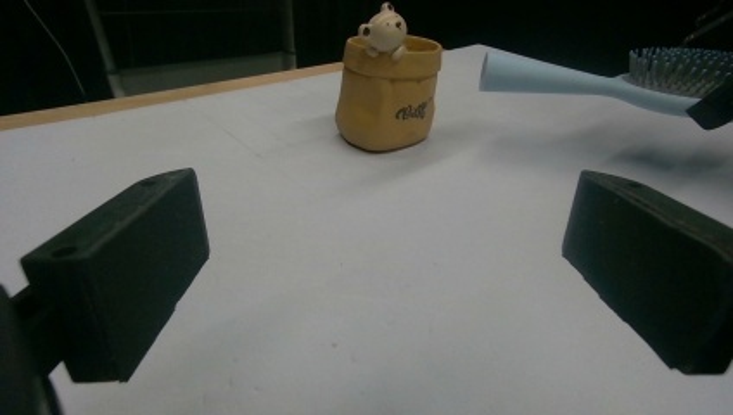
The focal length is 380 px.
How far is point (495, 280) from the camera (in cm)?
19.5
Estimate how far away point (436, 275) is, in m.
0.195
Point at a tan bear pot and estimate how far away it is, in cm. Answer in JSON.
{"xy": [386, 109], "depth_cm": 28.4}
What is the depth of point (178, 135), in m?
0.312
